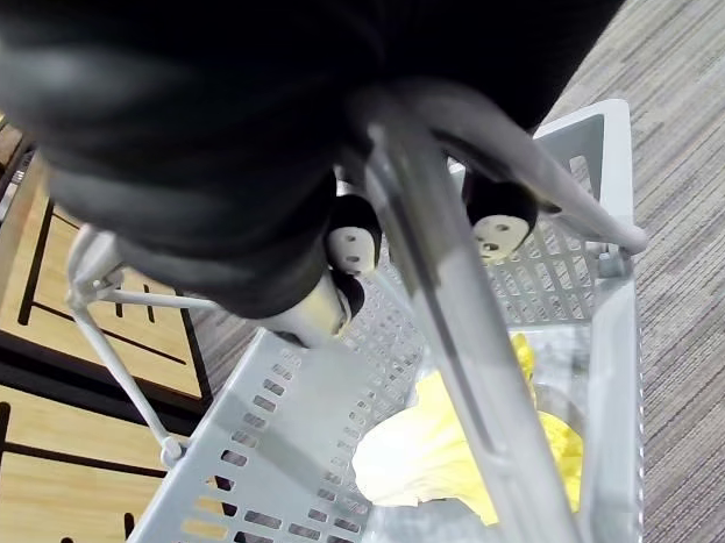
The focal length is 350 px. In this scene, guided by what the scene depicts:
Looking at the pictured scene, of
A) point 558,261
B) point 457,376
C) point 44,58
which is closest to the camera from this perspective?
point 44,58

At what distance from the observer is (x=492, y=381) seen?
0.203 feet

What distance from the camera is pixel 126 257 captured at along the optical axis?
0.231 feet

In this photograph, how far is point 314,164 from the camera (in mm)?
63

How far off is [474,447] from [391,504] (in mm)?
286

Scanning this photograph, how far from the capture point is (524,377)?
0.213ft

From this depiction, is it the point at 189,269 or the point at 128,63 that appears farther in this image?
the point at 189,269

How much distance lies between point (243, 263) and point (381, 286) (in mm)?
311

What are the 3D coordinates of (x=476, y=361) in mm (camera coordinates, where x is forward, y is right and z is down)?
(61, 20, 16)

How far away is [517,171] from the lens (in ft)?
0.257

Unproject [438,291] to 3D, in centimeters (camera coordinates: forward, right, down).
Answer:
(6.0, 1.3, 0.3)

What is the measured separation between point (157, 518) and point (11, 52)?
0.277 m

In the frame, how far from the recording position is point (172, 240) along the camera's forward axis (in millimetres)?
63

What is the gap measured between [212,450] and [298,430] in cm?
7.7

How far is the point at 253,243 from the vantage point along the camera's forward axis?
69mm

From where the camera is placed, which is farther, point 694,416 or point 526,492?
point 694,416

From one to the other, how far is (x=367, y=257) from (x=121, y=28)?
73mm

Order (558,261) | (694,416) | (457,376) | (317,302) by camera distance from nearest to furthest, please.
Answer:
1. (457,376)
2. (317,302)
3. (558,261)
4. (694,416)

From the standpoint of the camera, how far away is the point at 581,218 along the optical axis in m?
0.102

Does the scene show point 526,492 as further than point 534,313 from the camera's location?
No

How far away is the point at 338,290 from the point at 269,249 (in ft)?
0.139

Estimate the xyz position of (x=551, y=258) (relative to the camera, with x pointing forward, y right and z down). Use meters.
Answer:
(0.287, 0.153, -0.010)

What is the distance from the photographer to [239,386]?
27.5 centimetres
